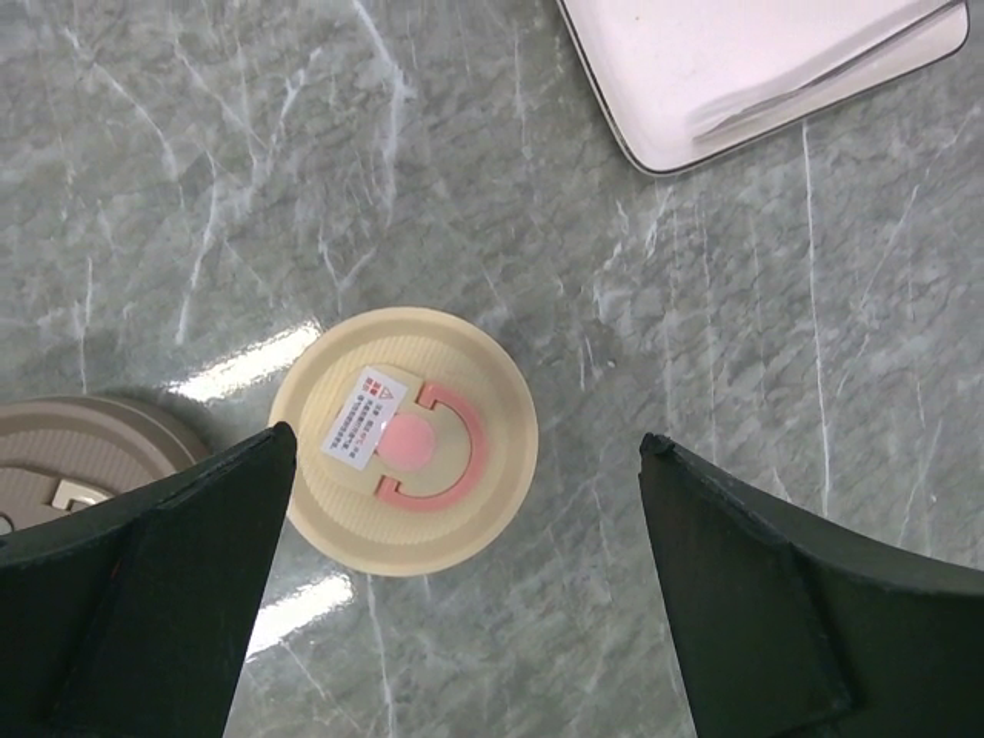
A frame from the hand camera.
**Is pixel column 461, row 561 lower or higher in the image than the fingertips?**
lower

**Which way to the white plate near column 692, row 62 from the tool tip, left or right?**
right

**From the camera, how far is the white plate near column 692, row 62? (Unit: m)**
0.345

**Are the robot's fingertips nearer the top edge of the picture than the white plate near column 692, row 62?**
no

